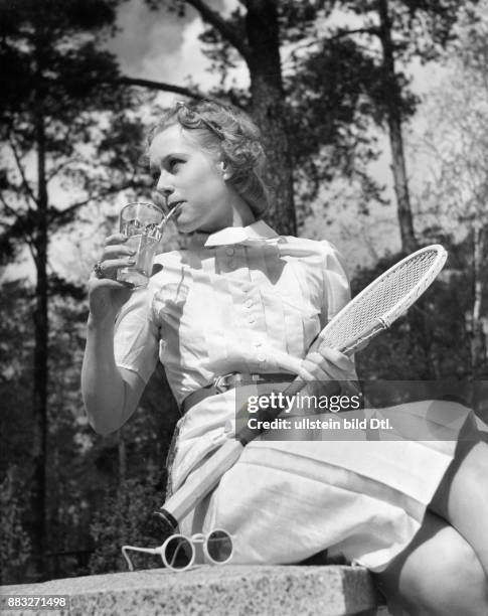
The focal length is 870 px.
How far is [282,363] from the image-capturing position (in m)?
2.05

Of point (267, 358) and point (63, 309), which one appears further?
point (63, 309)

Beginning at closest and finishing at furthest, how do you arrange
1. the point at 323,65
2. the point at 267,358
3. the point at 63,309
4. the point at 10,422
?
the point at 267,358
the point at 323,65
the point at 63,309
the point at 10,422

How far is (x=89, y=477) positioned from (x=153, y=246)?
3044cm

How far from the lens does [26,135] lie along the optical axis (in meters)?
10.8

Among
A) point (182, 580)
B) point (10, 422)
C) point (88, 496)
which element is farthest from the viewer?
point (88, 496)

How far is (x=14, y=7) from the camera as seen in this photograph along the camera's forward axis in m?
10.1

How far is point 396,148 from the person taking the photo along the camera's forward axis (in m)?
11.9

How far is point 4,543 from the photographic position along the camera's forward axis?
9.84 meters

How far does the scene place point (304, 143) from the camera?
908cm

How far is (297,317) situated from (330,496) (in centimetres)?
72

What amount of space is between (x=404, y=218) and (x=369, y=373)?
248 cm

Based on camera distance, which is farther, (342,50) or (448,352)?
(448,352)

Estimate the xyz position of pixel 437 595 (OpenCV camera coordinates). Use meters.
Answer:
(0.33, 0.48, 1.47)

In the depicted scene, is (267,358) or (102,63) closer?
(267,358)

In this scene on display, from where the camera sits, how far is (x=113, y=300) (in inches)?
79.0

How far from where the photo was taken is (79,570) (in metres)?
9.16

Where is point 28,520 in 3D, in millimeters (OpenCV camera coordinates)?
(-3268, 3230, 13211)

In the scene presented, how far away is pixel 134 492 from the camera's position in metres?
8.75

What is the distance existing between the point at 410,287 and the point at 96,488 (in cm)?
2754

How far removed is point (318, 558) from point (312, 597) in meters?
0.26

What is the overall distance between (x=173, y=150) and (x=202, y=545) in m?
1.13

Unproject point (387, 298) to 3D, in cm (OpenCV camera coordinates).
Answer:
(33, -2, 201)
